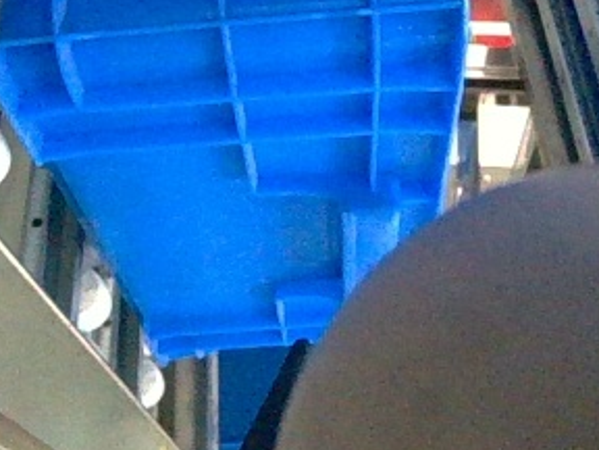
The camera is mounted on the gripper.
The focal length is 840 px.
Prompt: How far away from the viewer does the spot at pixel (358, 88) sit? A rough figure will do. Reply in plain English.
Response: The spot at pixel (358, 88) lies at roughly 28 cm from the camera.

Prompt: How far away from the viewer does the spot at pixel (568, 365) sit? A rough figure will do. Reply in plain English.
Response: The spot at pixel (568, 365) lies at roughly 7 cm from the camera.

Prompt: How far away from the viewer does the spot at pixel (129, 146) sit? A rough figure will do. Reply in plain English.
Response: The spot at pixel (129, 146) lies at roughly 31 cm from the camera.

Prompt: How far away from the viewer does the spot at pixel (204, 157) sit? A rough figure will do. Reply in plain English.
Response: The spot at pixel (204, 157) lies at roughly 32 cm from the camera.

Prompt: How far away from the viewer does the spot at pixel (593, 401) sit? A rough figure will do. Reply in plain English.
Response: The spot at pixel (593, 401) lies at roughly 7 cm from the camera.

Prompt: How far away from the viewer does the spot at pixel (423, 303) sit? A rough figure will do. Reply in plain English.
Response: The spot at pixel (423, 303) lies at roughly 8 cm from the camera.

